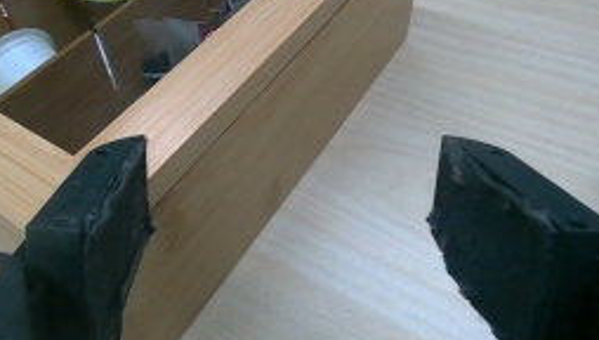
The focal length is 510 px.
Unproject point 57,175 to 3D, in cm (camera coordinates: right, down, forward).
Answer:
(-6.5, 0.2, 13.2)

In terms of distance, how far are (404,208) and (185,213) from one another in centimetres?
10.9

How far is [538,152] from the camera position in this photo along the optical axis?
0.252 meters

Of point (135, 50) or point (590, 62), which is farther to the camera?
point (590, 62)

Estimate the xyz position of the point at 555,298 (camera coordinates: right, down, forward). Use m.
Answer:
(0.034, 0.017, 0.074)

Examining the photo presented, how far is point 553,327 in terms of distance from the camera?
0.247ft

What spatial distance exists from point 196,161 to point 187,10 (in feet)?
0.373

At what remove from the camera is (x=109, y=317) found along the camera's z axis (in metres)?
0.074

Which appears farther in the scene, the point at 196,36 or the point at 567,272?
the point at 196,36

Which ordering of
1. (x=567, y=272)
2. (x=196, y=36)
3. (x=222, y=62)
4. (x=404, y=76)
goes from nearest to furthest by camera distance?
(x=567, y=272) < (x=222, y=62) < (x=196, y=36) < (x=404, y=76)

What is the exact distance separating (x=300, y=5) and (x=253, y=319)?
0.119 metres

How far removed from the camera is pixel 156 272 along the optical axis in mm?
158

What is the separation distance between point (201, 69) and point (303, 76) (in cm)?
4.8

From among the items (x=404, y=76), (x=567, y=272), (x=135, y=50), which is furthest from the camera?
(x=404, y=76)

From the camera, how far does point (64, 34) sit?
26.0 cm

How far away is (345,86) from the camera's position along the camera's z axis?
24.4 cm

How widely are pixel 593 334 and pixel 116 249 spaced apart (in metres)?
0.068

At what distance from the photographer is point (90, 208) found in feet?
0.227

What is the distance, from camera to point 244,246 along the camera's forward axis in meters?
0.213

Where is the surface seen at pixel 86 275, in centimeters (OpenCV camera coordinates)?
(-2.8, 1.4, 6.6)

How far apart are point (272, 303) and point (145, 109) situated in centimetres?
9.5

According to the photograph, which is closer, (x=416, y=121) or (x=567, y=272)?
(x=567, y=272)

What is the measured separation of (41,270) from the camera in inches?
2.57
